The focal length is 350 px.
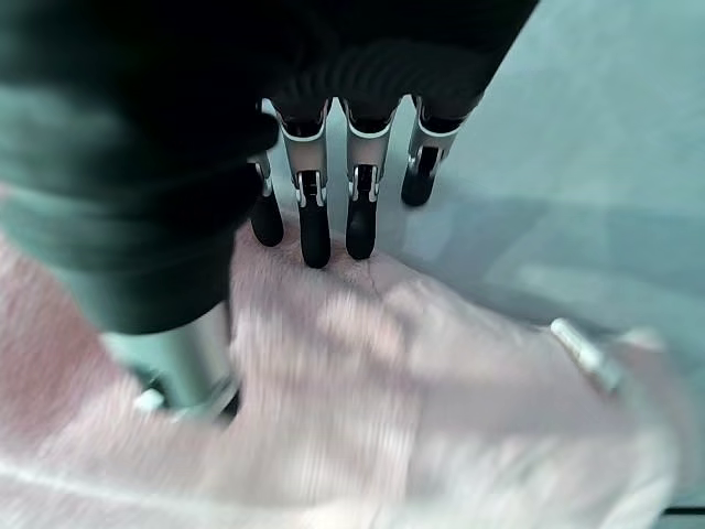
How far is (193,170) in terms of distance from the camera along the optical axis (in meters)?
0.05

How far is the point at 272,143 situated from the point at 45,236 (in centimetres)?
3.8

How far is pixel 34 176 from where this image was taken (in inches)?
1.85

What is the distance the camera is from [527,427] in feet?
0.48

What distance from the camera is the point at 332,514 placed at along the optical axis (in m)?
0.14

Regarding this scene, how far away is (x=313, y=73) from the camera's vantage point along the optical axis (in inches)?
2.63

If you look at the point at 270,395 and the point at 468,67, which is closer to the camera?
the point at 468,67

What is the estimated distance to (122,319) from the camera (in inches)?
2.48

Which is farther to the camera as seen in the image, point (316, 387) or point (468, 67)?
point (316, 387)

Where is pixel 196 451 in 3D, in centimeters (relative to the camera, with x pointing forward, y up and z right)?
(12.1, -5.9, -4.8)

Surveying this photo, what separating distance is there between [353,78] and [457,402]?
0.13 meters

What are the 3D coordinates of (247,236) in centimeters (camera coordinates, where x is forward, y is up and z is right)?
(15.0, 2.0, -3.8)

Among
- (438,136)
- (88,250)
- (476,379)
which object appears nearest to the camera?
(88,250)

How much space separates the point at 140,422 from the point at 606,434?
18.2 centimetres

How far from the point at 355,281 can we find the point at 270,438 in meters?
0.07

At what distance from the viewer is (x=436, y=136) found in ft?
0.43

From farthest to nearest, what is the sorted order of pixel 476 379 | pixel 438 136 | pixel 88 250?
pixel 476 379 → pixel 438 136 → pixel 88 250

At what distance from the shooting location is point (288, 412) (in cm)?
13.2

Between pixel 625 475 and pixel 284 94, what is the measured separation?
0.19m

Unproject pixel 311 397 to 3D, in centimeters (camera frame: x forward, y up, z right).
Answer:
(13.5, -4.5, -0.9)

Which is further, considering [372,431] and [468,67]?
[372,431]

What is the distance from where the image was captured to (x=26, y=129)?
4.3 centimetres

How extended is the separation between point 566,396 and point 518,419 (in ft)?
0.08
